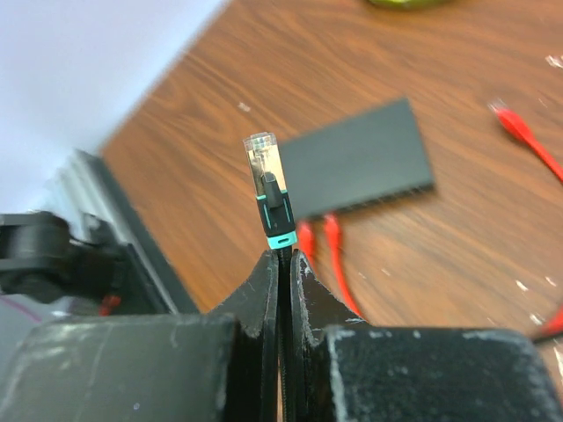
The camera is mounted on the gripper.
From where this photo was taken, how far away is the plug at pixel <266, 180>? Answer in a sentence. The range from the camera to the plug at pixel <266, 180> is 12.6 centimetres.
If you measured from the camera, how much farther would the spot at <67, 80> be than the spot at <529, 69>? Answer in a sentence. Seen from the camera, the spot at <67, 80> lies further off than the spot at <529, 69> by about 23.4 centimetres.
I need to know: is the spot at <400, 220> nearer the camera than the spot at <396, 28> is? Yes
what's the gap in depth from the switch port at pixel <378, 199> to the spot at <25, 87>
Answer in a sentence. Along the viewing axis, the spot at <25, 87> lies beyond the switch port at pixel <378, 199> by 20.5 centimetres.
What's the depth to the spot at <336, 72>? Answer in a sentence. The spot at <336, 72> appears at a camera distance of 42.9 centimetres.
